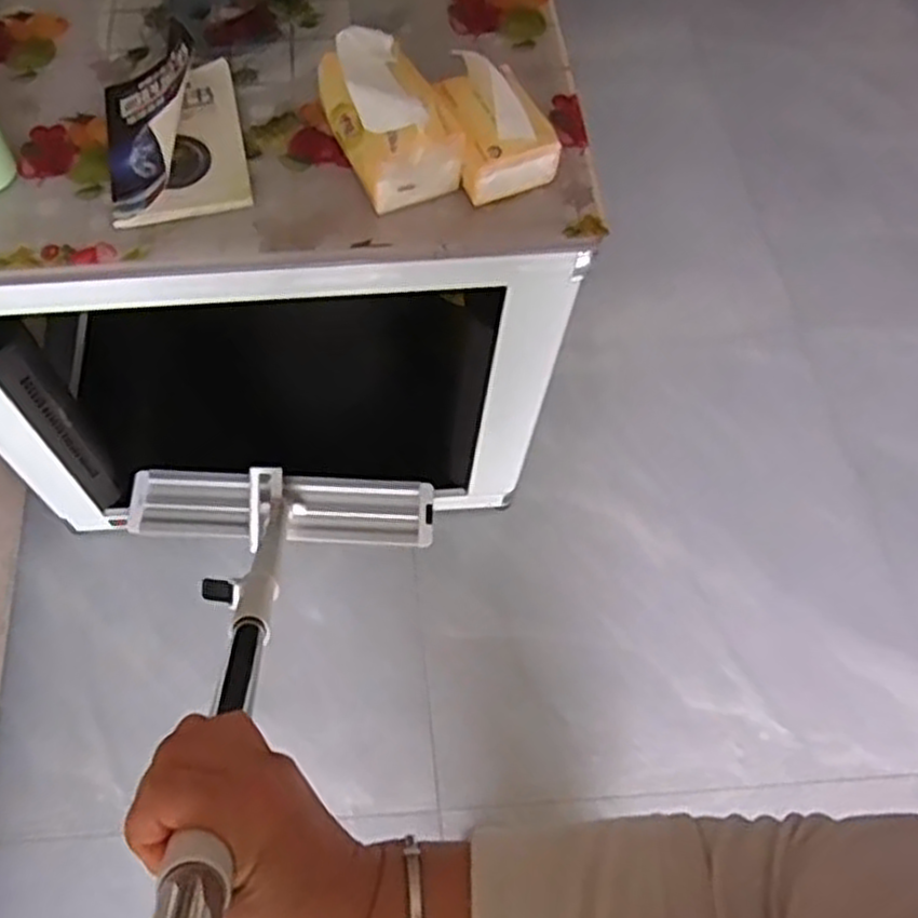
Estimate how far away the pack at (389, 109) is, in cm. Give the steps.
Edge pixels: (340, 30), (434, 199)
Real size ≈ 19.5 cm
Size in the image = sqrt((434 - 340)^2 + (199 - 30)^2) = 193 px
Focal length ≈ 830 px
Distance from the camera = focal length * real size / size in the image = 830 * 19.5 / 193 = 83.9 cm
